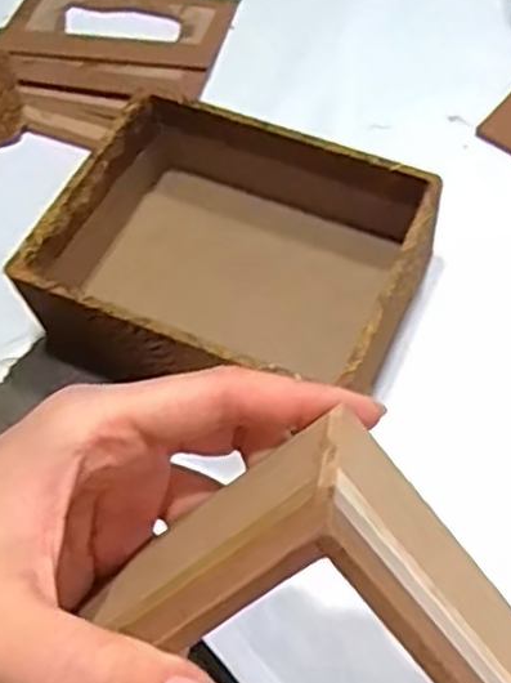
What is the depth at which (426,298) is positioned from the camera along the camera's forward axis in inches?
18.05

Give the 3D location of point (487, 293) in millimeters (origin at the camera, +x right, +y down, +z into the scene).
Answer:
(135, -28, 457)

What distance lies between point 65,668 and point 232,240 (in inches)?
13.25

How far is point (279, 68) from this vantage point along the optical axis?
55.2 centimetres

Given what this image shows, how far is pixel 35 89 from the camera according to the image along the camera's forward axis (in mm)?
562

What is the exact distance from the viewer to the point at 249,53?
1.838 ft

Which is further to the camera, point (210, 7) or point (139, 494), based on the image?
point (210, 7)

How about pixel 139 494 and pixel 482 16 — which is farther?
pixel 482 16

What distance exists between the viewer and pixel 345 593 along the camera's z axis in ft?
1.254

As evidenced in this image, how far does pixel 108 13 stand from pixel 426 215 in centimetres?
32.1

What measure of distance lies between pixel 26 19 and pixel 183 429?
0.468 meters

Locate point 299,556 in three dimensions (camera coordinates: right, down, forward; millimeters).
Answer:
(10, 47, 180)

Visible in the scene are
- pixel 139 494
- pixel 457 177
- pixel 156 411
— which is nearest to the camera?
pixel 156 411

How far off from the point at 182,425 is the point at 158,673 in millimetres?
72

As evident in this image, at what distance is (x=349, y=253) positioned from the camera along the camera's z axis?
495 mm

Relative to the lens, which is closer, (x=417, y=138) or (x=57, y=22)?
(x=417, y=138)

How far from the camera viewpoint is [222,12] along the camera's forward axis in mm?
586

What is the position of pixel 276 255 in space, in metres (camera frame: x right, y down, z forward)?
(0.013, -0.053, 0.492)

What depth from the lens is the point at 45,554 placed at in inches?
8.39

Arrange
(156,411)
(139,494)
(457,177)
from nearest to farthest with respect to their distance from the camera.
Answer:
(156,411)
(139,494)
(457,177)

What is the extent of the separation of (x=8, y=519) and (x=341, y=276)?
311mm

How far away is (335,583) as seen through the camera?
38.7 centimetres

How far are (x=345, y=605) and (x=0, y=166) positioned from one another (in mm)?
362
